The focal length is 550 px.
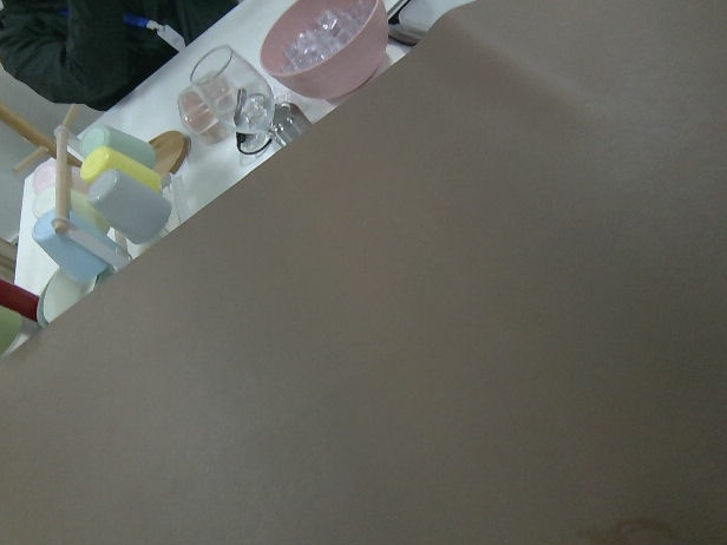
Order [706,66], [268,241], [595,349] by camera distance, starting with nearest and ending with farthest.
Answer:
[595,349] → [706,66] → [268,241]

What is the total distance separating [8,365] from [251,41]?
701mm

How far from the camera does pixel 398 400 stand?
41.3cm

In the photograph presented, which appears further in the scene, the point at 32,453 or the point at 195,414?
the point at 32,453

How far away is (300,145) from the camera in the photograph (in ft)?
2.05

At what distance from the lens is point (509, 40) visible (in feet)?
1.78

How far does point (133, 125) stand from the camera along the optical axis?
1123 mm

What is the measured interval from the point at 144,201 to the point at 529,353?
20.92 inches

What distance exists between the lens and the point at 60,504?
53.2 cm

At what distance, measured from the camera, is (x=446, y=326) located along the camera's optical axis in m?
0.42

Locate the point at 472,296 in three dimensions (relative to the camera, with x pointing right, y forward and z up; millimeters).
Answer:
(85, 425, -19)

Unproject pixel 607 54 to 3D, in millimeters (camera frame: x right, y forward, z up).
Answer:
(212, 476, 189)

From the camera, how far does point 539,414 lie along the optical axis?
35.8 centimetres

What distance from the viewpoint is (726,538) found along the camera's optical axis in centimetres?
28.2

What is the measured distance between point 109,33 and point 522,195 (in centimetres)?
104.4

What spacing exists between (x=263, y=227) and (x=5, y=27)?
102.4cm

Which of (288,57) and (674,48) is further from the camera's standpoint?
(288,57)

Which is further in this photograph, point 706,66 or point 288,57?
point 288,57

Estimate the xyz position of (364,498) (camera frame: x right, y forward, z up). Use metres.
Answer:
(0.000, 0.389, -0.161)

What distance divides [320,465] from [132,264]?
15.26 inches

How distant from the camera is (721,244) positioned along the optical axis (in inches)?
13.95

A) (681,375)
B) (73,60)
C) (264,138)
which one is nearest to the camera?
(681,375)

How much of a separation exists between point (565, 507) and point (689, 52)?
364mm
